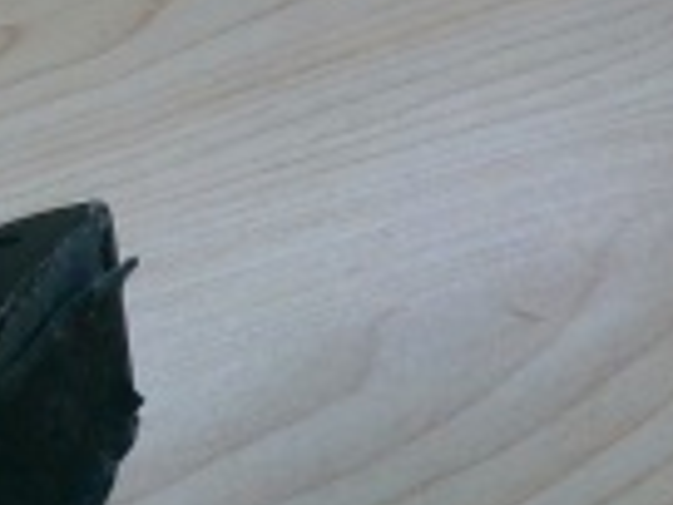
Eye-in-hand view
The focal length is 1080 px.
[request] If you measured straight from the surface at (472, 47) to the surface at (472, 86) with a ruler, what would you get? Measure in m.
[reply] ~0.011 meters
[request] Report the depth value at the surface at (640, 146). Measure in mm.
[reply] ~240 millimeters
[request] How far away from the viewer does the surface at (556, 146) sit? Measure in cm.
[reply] ~24.0 centimeters
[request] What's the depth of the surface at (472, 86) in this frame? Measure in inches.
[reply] ~9.8 inches
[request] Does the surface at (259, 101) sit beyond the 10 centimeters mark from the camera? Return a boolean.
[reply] true
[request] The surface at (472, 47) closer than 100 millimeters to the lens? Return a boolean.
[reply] false
